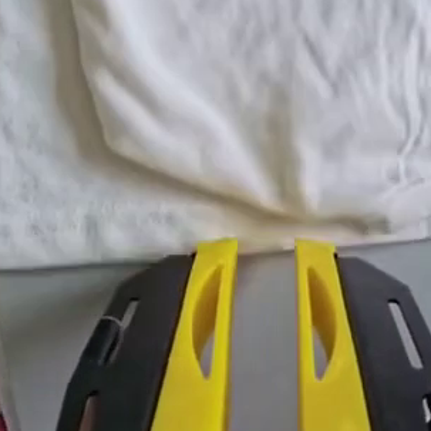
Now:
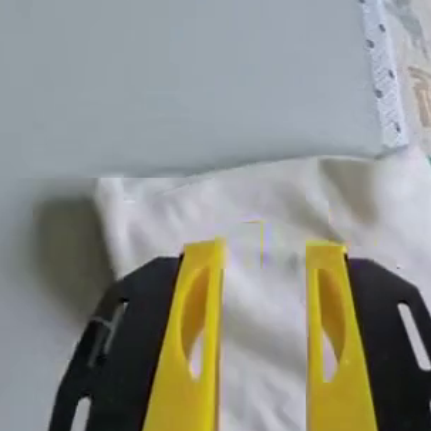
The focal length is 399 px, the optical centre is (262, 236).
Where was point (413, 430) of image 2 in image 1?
on the gripper
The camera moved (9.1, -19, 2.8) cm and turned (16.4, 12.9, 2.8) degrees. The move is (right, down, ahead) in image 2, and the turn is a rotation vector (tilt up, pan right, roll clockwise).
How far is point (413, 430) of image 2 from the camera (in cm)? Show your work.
Match in image 1: it moves with the camera, so can't triangulate
Estimated depth ~ 6.7 cm
